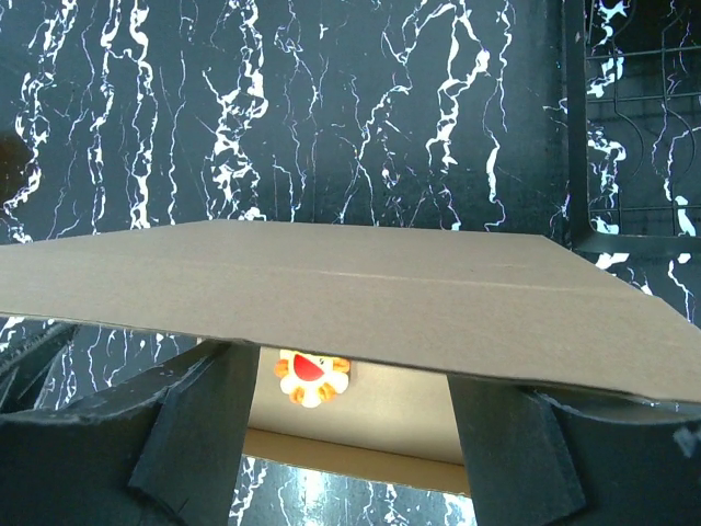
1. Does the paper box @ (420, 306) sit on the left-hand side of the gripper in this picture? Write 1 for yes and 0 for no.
0
